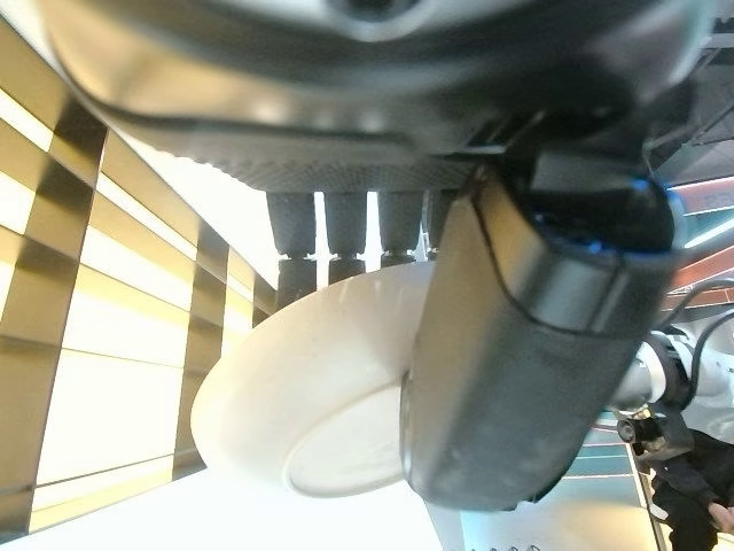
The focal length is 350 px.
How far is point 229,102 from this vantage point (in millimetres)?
57

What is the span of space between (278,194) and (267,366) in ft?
0.164

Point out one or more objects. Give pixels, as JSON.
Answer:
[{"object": "plate", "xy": [309, 402]}]

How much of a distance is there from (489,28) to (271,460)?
127 mm

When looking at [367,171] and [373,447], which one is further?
[373,447]

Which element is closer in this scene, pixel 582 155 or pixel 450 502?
pixel 582 155

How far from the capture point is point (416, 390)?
8.7 cm

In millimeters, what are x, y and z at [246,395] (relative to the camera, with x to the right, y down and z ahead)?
(-40, 30, 105)

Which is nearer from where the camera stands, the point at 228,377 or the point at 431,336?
the point at 431,336

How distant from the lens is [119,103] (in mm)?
57

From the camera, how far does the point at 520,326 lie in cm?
5.0

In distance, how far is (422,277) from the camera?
85mm

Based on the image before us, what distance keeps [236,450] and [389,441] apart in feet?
0.175

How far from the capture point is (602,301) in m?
0.044

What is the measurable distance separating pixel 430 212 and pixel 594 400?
0.068 meters

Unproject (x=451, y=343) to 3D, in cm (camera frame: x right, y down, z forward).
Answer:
(1.4, 1.0, 6.7)

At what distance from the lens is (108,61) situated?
0.051 m

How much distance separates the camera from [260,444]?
113mm
